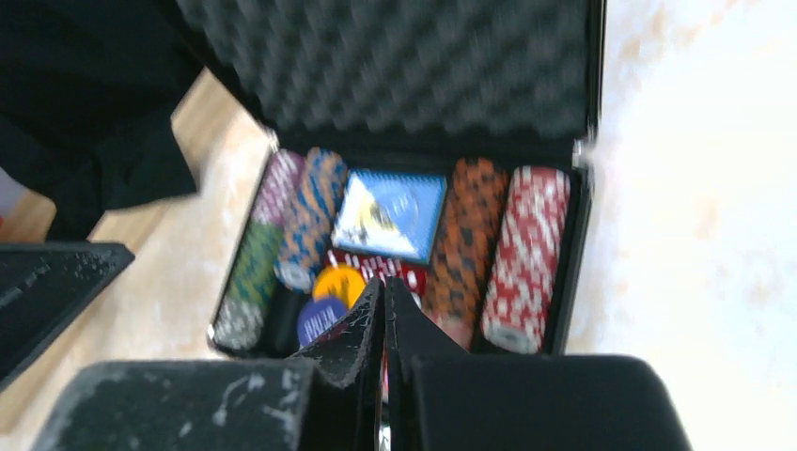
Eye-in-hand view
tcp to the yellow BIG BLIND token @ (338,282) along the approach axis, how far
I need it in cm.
9.8
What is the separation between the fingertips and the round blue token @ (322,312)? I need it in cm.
18.5
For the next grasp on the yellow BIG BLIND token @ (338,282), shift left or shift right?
left
